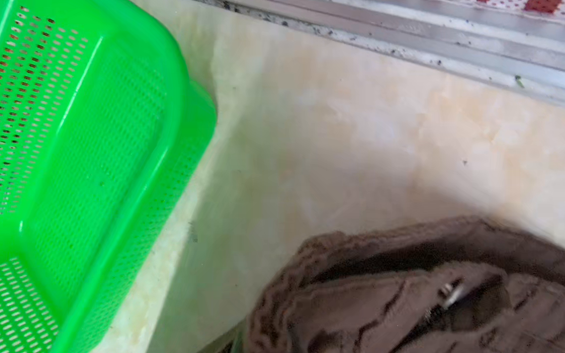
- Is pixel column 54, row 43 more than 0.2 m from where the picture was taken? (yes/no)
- Yes
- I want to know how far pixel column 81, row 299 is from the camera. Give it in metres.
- 0.260 m
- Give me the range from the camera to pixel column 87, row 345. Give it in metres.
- 0.345 m
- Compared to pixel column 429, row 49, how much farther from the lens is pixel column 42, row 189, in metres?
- 0.156 m
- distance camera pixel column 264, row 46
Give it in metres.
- 0.307 m
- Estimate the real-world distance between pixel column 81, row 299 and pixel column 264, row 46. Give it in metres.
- 0.249 m
